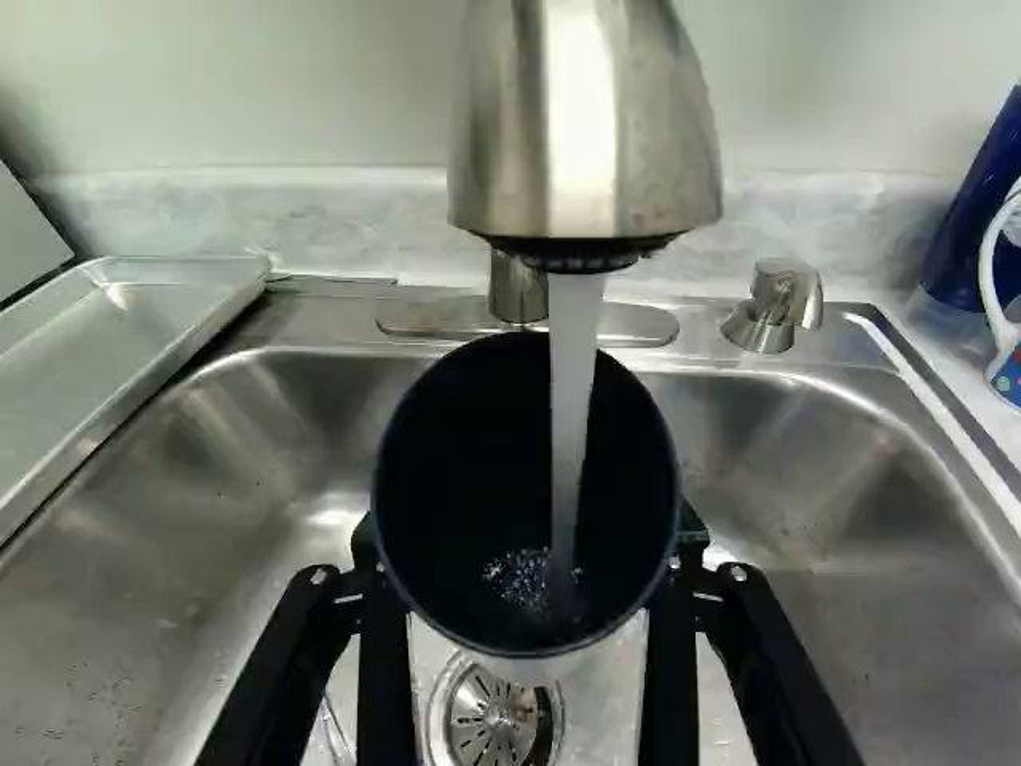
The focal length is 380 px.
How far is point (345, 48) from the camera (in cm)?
29.3
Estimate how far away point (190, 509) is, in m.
0.30
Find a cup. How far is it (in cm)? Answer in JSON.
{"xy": [463, 431], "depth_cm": 14.5}
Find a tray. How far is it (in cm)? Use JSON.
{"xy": [136, 327], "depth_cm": 34.2}
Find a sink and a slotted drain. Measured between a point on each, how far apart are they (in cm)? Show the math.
Sink: pixel (208, 495), depth ≈ 31.0 cm
Slotted drain: pixel (492, 715), depth ≈ 31.9 cm
Gap in the image plane ≈ 29.9 cm
Depth gap = 31.9 - 31.0 = 0.9 cm
Straight-line distance = √(gap in the image plane² + depth gap²) = √(29.9² + 0.9²) = 29.9 cm
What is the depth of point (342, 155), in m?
0.35
